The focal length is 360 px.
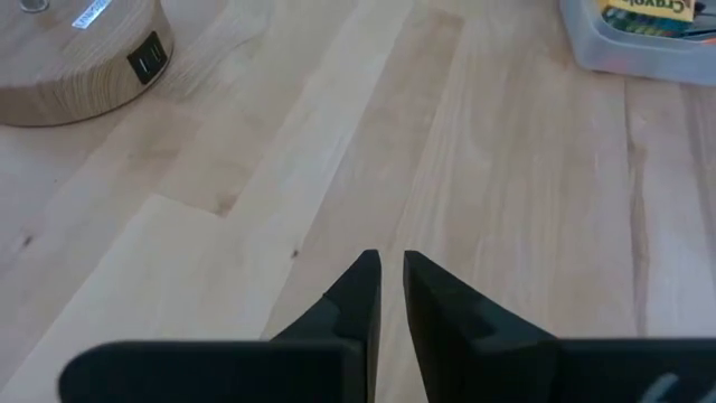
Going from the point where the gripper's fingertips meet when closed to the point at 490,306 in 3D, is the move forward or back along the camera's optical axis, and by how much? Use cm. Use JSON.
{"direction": "back", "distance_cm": 3.9}

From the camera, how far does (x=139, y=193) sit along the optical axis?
206mm

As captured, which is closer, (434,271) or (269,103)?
(434,271)

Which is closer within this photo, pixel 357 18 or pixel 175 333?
pixel 175 333

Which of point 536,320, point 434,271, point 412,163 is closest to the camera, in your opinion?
point 434,271

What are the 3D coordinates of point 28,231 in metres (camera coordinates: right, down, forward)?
(-0.175, 0.014, 0.189)

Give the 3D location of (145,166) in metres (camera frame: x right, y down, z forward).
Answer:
(-0.128, -0.023, 0.215)

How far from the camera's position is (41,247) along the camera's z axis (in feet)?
0.610

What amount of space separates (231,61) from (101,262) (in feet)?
0.528

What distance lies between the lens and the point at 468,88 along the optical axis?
273mm

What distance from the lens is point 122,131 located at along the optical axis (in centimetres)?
22.5

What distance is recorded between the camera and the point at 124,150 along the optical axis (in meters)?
0.219

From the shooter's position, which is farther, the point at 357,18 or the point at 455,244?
the point at 357,18

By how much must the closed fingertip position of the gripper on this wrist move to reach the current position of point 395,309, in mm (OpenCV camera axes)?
(8, 35, 79)

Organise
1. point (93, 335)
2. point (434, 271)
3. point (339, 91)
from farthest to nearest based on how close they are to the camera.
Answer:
point (339, 91)
point (93, 335)
point (434, 271)

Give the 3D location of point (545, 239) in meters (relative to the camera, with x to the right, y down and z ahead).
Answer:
(0.111, 0.020, 0.217)

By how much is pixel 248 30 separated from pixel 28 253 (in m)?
0.206

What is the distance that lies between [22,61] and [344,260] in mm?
211

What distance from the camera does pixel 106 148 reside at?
218mm

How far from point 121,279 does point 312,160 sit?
12.1cm

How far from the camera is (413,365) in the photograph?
0.176m

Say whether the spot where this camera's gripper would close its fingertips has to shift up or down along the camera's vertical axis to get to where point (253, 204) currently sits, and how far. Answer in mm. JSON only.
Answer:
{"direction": "up", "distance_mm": 19}

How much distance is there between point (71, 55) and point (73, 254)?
11.6cm

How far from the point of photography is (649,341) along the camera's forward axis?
36 millimetres

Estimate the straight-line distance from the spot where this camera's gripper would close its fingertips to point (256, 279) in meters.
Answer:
0.104

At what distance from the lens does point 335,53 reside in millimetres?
278

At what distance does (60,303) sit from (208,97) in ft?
0.479
